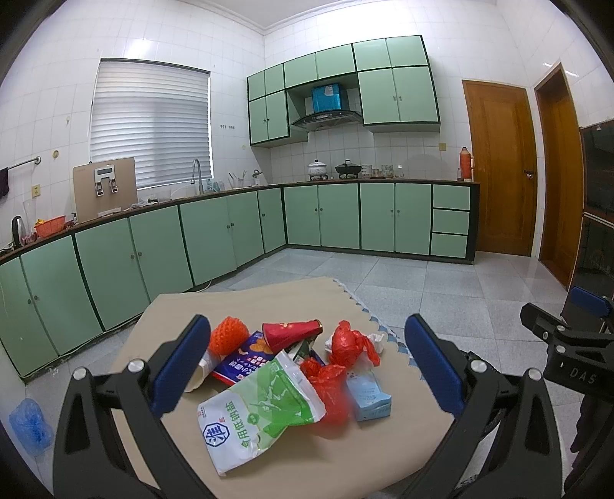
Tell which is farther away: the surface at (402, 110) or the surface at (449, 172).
The surface at (449, 172)

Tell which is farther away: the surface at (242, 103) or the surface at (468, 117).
The surface at (242, 103)

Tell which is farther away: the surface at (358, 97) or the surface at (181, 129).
The surface at (358, 97)

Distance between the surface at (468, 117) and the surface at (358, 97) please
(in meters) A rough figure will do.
Approx. 1.4 metres

